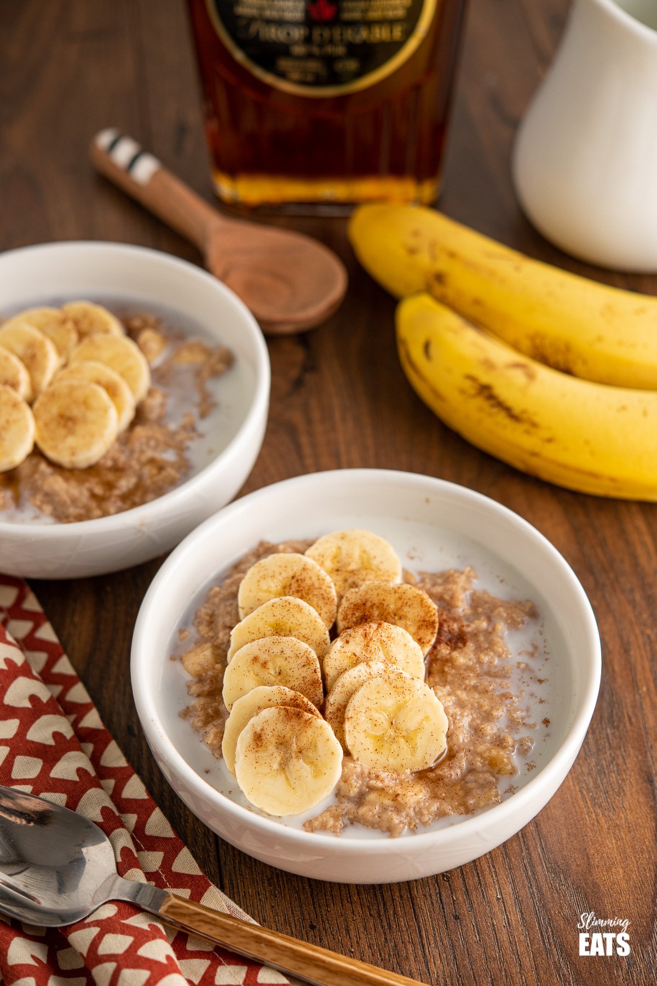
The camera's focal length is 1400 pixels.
camera-nearest of the spot at (268, 261) and the spot at (437, 722): spot at (437, 722)
the bowl of oatmeal at (363, 710) depth value (m): 0.45
camera depth of the banana slice at (287, 760) (m): 0.44
camera range to the spot at (261, 591) (m): 0.49
est. distance the banana slice at (287, 760) to the bowl of oatmeal at (363, 710) (m): 0.03
the spot at (268, 261) ↔ the spot at (380, 717) distance (m): 0.28
